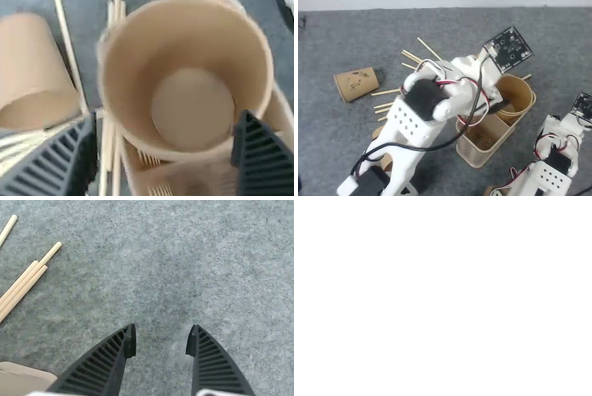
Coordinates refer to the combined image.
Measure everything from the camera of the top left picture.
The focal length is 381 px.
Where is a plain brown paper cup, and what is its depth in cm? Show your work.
Pixel: (28, 74)
Opposite edges: (34, 13), (36, 128)
Size in the image = √((36 - 34)² + (128 - 13)²) = 115 px
Actual size ≈ 10.0 cm
Distance = focal length · actual size / size in the image = 381 · 10.0 / 115 = 33.1 cm
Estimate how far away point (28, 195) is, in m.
0.089
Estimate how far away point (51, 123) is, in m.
0.318
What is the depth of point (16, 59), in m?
0.322
